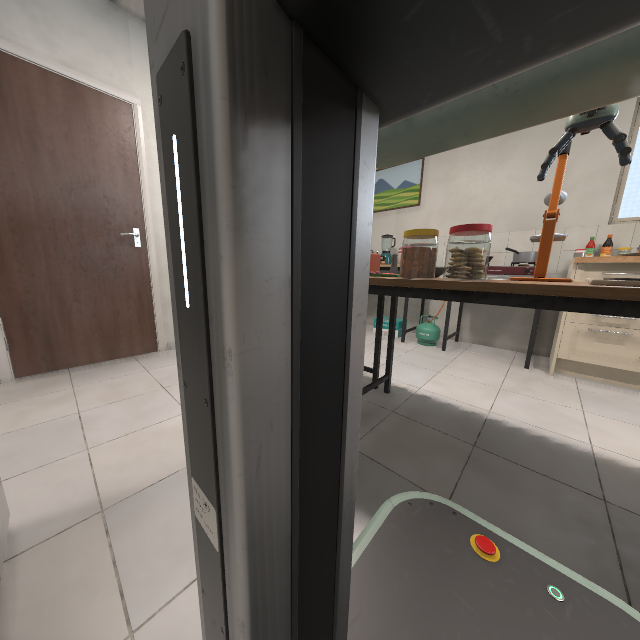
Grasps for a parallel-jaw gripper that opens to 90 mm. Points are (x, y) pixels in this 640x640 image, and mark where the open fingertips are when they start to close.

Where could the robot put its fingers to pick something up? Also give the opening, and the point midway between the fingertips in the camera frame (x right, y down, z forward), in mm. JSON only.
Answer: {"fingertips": [[467, 535], [503, 557]], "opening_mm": 57, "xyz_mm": [313, 429, 469]}

